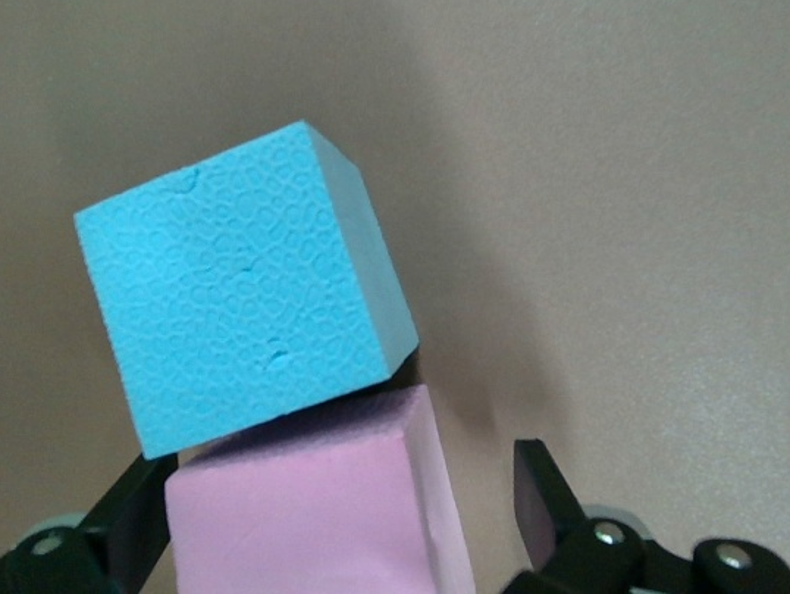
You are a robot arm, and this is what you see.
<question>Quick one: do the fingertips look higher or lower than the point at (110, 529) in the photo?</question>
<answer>Higher</answer>
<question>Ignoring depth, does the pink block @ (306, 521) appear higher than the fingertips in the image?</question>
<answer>Nope</answer>
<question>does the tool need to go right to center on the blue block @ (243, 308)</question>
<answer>Nope</answer>
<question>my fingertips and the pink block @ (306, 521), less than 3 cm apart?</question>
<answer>Nope</answer>
